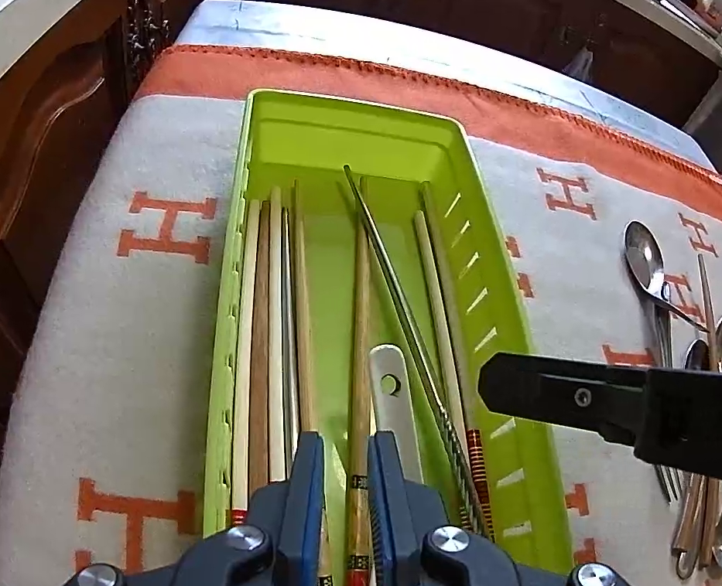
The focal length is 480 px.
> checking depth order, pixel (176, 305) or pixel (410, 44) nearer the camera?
pixel (176, 305)
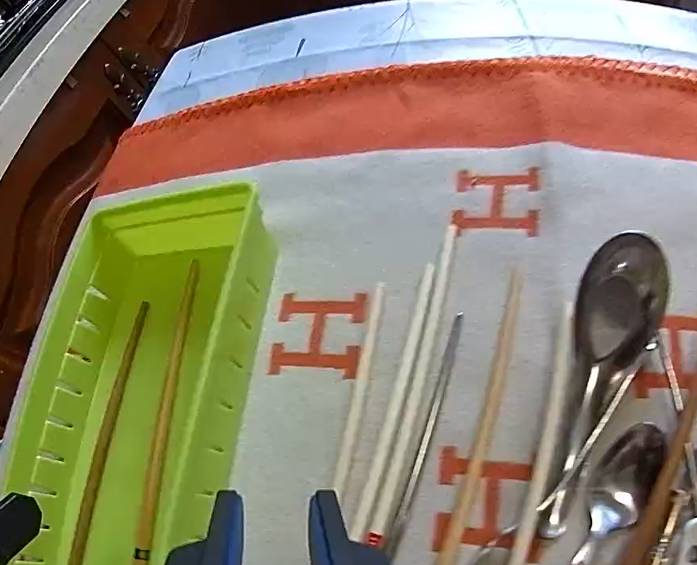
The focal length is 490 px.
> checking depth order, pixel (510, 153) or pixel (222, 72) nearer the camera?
pixel (510, 153)
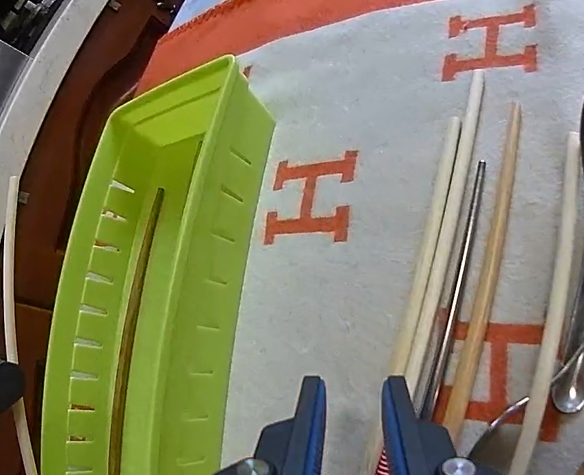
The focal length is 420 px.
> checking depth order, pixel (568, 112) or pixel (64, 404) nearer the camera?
pixel (568, 112)
